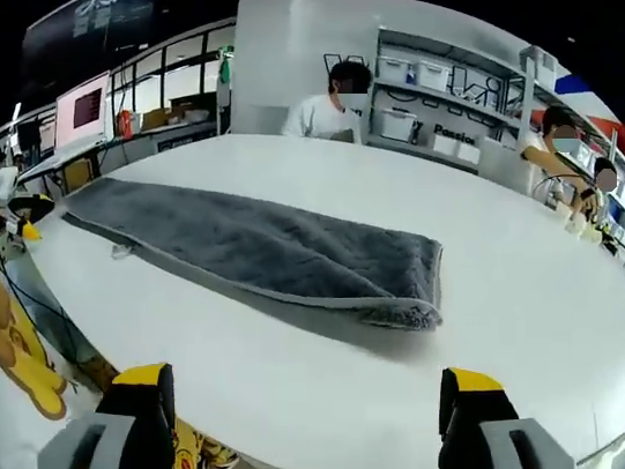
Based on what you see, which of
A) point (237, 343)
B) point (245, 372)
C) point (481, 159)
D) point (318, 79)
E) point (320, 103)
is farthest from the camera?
point (318, 79)

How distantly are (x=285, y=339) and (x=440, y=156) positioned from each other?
89.88 inches

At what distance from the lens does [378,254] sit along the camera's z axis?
0.26m

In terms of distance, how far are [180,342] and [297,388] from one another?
10.2 cm

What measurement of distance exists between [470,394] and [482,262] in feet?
1.02

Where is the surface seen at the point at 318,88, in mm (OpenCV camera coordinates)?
(70, -1670, 2420)

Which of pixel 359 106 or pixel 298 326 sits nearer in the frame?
pixel 298 326

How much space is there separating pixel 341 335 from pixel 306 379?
2.00 inches

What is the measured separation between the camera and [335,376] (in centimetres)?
15.6

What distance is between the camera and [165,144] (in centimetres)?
197.0

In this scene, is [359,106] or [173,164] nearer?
[173,164]

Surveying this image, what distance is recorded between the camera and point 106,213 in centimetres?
32.3

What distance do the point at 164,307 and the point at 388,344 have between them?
20.7 cm

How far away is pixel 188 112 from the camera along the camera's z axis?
2.35 m

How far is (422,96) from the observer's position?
86.16 inches

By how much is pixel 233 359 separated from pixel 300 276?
9.7 centimetres

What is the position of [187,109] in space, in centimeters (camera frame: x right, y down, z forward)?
(-161.6, -168.5, 260.1)

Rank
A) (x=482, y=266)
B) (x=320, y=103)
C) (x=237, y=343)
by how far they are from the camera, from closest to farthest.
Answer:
(x=237, y=343) → (x=482, y=266) → (x=320, y=103)

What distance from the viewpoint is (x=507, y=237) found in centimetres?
39.9

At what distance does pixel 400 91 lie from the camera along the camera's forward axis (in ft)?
7.32

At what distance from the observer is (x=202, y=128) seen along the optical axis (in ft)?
7.76

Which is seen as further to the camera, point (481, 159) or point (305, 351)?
point (481, 159)

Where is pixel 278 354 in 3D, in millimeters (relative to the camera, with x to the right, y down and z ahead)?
(-26, 91, 170)
